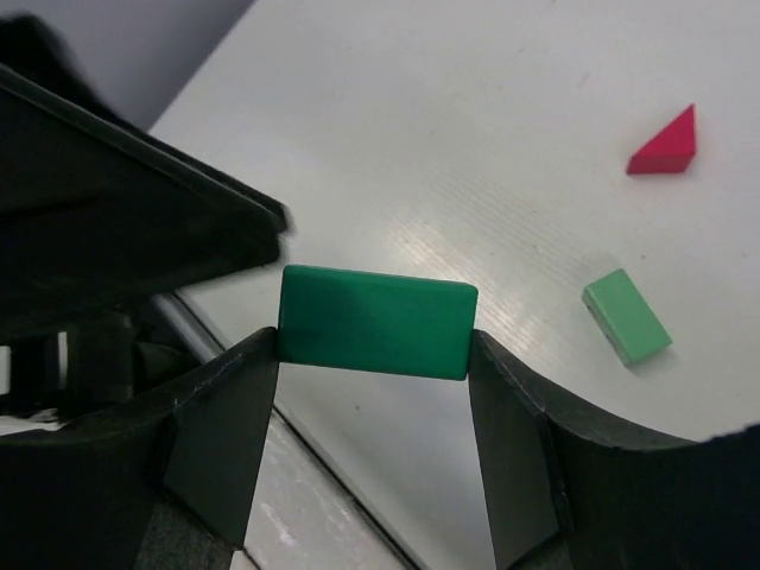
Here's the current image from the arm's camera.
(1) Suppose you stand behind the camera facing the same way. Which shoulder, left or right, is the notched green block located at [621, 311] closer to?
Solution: Right.
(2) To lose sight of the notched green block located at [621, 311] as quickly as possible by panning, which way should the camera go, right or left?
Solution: Left.
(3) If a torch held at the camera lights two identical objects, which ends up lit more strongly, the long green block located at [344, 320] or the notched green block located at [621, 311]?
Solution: The long green block.
